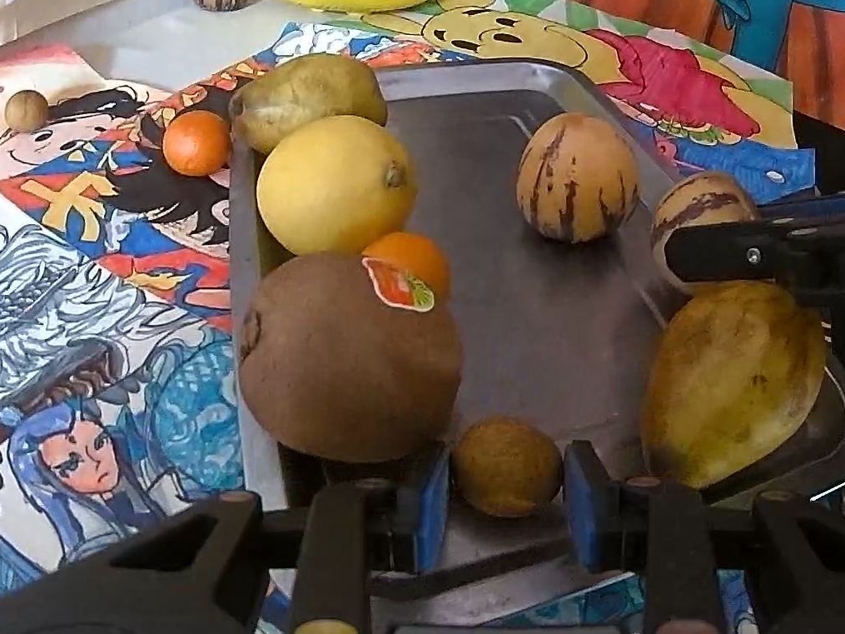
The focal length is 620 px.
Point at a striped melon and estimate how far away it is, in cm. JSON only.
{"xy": [577, 176], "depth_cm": 23.2}
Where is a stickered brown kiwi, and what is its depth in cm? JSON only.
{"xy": [348, 359], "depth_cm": 14.1}
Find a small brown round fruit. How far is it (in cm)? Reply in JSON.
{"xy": [506, 467], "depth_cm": 14.8}
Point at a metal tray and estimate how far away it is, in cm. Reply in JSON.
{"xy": [502, 97], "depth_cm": 34.9}
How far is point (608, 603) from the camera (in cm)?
14.7
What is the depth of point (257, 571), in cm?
8.4
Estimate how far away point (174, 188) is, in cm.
24.9
